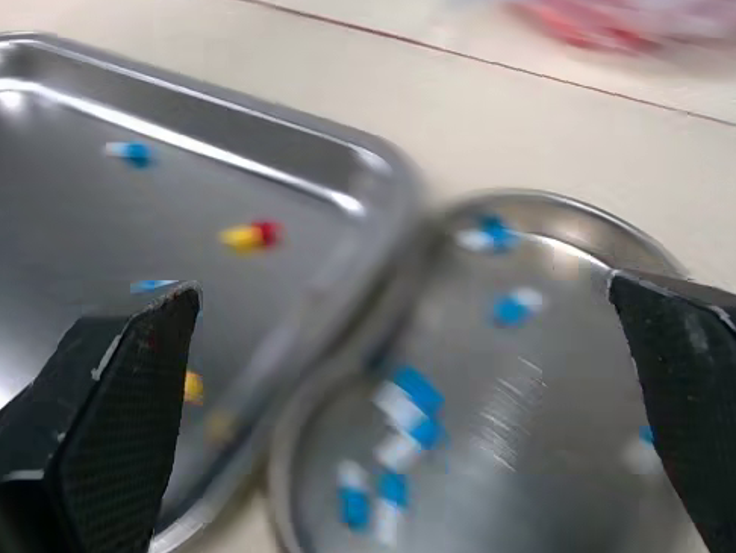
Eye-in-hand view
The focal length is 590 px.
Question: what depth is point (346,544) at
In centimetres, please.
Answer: Maybe 17.6 centimetres.

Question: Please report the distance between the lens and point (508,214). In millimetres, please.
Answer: I'd say 253 millimetres.

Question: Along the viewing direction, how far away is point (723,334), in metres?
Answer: Looks like 0.073 metres.

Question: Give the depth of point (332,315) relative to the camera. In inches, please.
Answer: 8.5 inches.

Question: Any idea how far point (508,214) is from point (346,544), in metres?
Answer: Around 0.146 metres.

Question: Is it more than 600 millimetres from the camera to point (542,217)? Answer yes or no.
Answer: no

